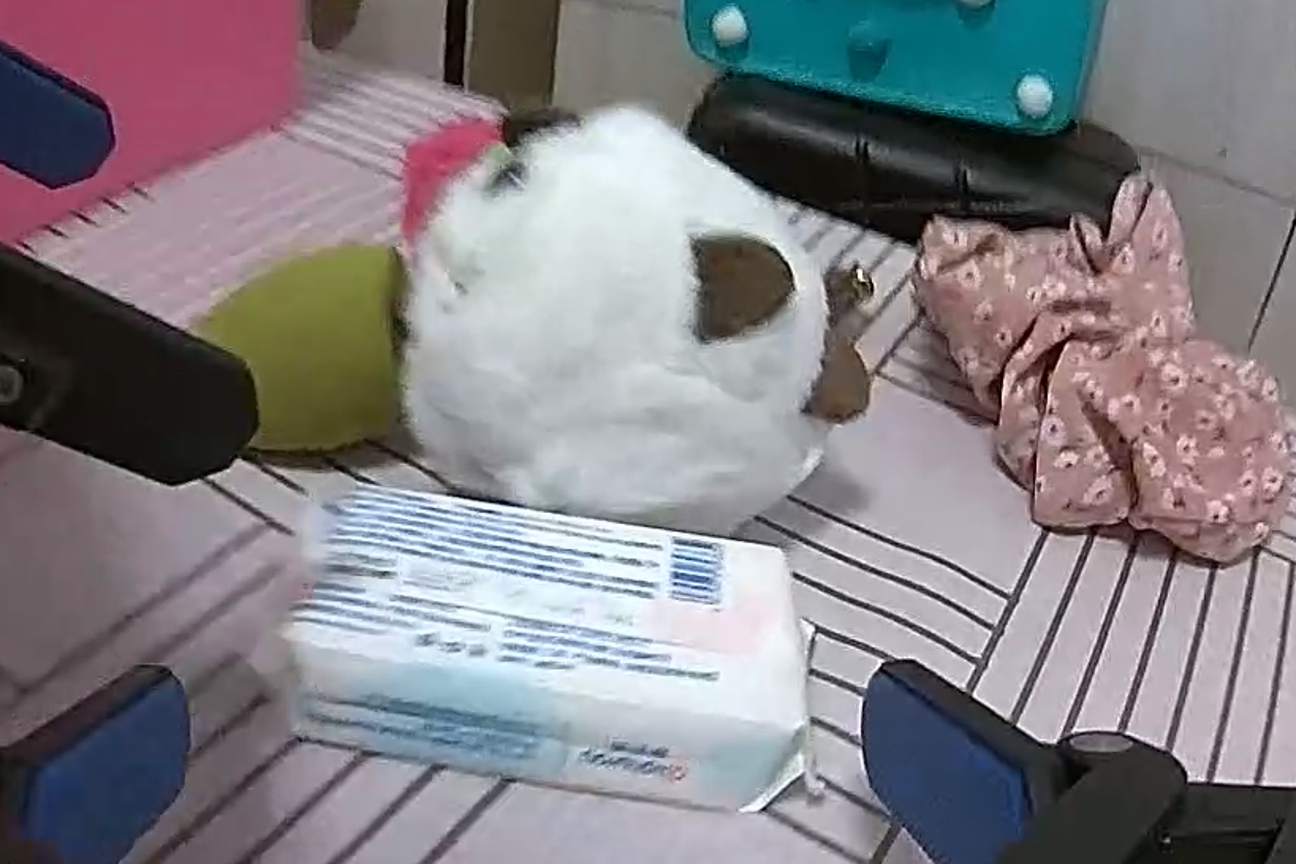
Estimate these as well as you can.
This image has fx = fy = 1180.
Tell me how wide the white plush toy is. Roughly 0.080 m
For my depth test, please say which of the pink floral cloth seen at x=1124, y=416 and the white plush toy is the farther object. The pink floral cloth
